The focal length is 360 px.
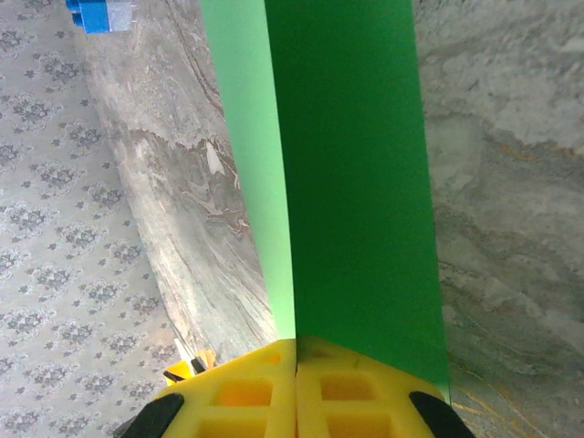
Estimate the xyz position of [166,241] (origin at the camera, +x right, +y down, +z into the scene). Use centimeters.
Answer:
(-15.0, 2.6, 42.1)

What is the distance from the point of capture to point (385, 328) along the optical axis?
91 millimetres

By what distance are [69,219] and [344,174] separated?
27.19 inches

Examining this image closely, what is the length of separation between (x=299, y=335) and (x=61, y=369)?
2.462 feet

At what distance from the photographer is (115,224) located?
2.213 ft

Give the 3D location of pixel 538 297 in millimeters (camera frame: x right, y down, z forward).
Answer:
(45, 14, 64)

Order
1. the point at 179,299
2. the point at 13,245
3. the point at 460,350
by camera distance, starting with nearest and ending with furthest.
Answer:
the point at 460,350
the point at 179,299
the point at 13,245

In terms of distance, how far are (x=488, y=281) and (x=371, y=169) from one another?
0.110ft

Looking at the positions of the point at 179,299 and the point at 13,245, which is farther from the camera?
the point at 13,245

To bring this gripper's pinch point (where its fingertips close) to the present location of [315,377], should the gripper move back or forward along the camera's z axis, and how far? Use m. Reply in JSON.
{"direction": "back", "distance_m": 0.024}

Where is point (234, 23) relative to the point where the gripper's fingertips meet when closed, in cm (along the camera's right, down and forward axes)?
(-2.2, -10.4, 3.0)

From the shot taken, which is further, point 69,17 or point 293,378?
point 69,17

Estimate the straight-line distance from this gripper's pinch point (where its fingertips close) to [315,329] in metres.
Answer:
0.008

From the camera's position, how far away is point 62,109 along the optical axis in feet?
2.005

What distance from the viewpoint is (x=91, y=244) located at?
0.659m

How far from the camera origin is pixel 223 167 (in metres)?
0.179

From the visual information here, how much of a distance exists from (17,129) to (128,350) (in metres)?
0.452

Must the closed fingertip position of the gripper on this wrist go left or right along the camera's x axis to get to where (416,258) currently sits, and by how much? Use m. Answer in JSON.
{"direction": "right", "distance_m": 0.028}

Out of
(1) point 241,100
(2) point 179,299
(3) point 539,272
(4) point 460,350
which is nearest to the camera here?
(3) point 539,272

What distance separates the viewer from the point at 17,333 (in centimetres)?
61.6

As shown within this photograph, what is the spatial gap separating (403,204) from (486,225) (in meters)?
0.018

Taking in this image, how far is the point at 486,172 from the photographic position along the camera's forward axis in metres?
0.065

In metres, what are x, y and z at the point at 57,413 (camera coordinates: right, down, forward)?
(-0.442, 0.364, 0.660)

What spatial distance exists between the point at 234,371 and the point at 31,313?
2.375ft

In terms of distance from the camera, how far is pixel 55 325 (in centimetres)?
64.3

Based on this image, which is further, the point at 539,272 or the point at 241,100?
the point at 241,100

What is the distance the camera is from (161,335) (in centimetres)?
74.6
